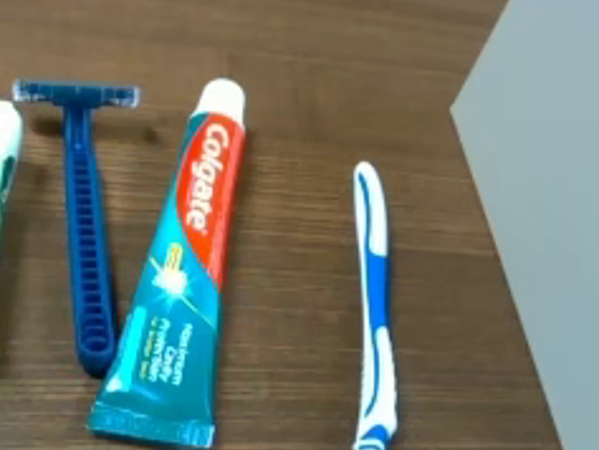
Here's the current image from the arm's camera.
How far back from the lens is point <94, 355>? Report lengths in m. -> 0.230 metres or so.
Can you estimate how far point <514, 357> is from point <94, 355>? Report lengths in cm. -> Somewhere around 14.3 centimetres.
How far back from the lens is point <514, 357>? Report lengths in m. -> I'd say 0.284 metres.
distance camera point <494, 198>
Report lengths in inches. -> It's roughly 13.0 inches from the lens.
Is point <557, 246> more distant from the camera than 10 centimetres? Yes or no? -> Yes
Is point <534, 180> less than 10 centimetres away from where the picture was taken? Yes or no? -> No
